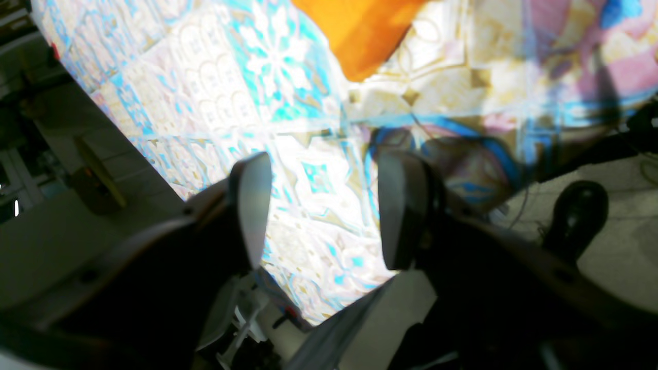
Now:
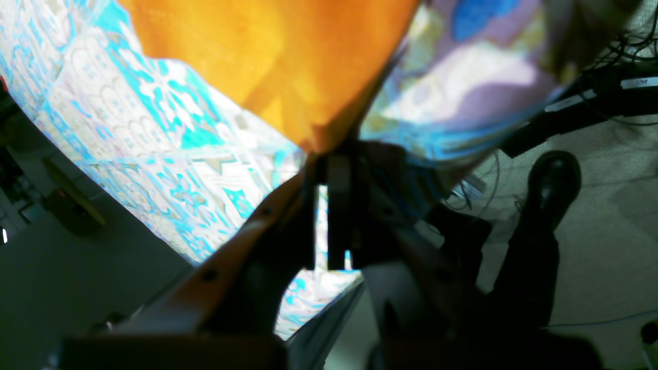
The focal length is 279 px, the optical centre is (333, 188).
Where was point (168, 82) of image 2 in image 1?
[284, 58]
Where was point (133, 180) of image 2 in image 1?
[195, 155]
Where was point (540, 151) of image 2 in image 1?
[569, 180]
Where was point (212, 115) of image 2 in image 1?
[322, 89]
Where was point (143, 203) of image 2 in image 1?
[195, 179]
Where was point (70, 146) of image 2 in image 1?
[131, 120]
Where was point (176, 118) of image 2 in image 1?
[276, 92]
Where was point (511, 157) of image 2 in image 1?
[539, 182]
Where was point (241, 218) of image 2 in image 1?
[312, 192]
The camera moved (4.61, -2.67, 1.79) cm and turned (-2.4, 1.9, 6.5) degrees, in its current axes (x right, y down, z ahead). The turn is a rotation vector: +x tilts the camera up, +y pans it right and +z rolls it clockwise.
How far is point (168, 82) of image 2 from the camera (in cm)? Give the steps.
In image 1: (284, 58)
Lens distortion: small
With the camera's turn undone = (284, 58) rotated by (2.4, -1.9, -6.5) degrees = (258, 50)
Shift in x = 258 - 168 = 90 px
Pixels from centre = 258 - 333 = -75 px
Depth = (focal length * move right - pixels from centre * move ahead) / shift = (279 * 4.61 - (-75) * 1.79) / 90 = (1286.19 - (-134.25)) / 90 = 1420.44 / 90 = 15.8 cm
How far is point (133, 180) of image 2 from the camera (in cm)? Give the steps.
In image 1: (195, 155)
Lens distortion: small
With the camera's turn undone = (195, 155) rotated by (2.4, -1.9, -6.5) degrees = (179, 159)
Shift in x = 179 - 133 = 46 px
Pixels from centre = 179 - 333 = -154 px
Depth = (focal length * move right - pixels from centre * move ahead) / shift = (279 * 4.61 - (-154) * 1.79) / 46 = (1286.19 - (-275.66)) / 46 = 1561.85 / 46 = 34.0 cm
